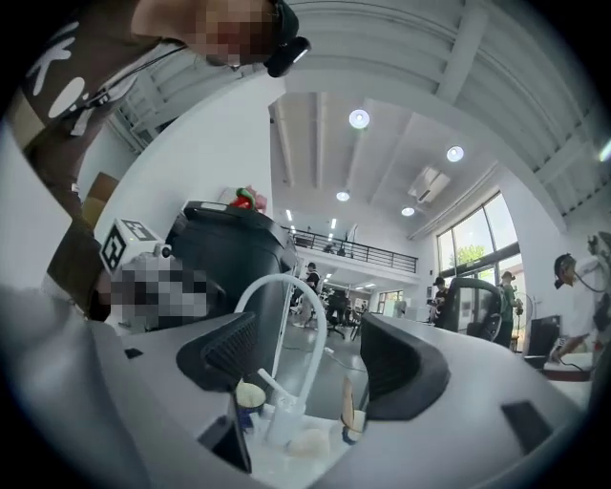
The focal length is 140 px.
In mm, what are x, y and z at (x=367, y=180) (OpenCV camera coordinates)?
(2610, -2650, 5644)

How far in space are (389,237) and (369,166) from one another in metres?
3.298

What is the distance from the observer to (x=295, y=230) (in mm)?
6780

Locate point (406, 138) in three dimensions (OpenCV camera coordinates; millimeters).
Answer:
(3124, -3275, 3375)

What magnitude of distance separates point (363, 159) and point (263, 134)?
13.258 feet

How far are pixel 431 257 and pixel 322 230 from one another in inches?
196.44

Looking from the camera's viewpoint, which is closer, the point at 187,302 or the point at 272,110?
the point at 187,302

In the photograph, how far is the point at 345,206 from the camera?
6.777 metres

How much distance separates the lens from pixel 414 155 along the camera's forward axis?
371.9cm

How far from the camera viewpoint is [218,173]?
5.402 ft

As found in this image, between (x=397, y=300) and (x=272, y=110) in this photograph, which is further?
(x=397, y=300)

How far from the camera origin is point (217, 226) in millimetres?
504

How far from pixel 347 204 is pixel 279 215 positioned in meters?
3.508

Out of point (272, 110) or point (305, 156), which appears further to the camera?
point (305, 156)

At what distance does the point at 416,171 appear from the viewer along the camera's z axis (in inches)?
164.89

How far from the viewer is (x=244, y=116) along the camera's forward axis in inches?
66.70

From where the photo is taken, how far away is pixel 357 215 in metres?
6.628

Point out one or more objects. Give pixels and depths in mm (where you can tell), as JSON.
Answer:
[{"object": "slim toothbrush", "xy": [348, 395]}, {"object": "white arched faucet", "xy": [284, 278], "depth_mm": 291}]
